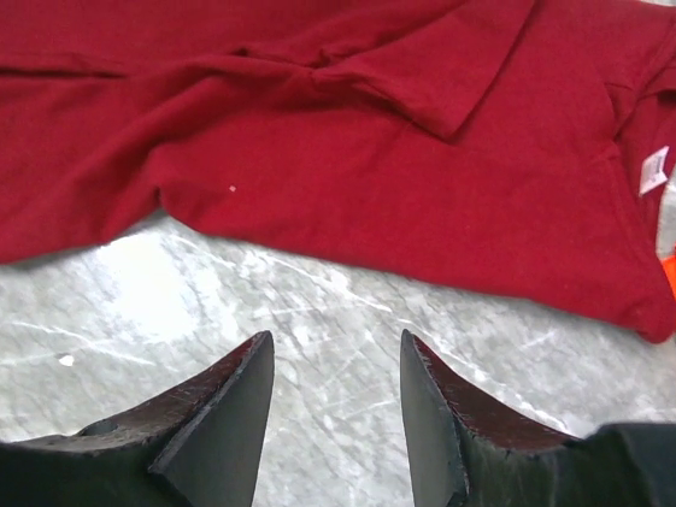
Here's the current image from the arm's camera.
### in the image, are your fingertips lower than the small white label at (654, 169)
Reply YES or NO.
YES

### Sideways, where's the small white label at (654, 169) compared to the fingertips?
20.6 centimetres right

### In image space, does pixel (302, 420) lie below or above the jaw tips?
below

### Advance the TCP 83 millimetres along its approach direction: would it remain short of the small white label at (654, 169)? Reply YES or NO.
YES

